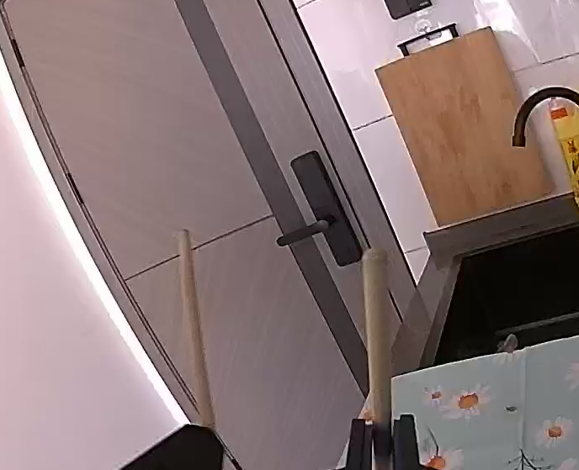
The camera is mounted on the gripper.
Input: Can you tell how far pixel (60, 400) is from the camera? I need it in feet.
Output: Around 4.5 feet
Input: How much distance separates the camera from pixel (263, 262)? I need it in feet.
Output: Around 4.4 feet
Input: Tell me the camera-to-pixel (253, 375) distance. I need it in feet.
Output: Around 5.0 feet
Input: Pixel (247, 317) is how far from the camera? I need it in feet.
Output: Around 4.7 feet
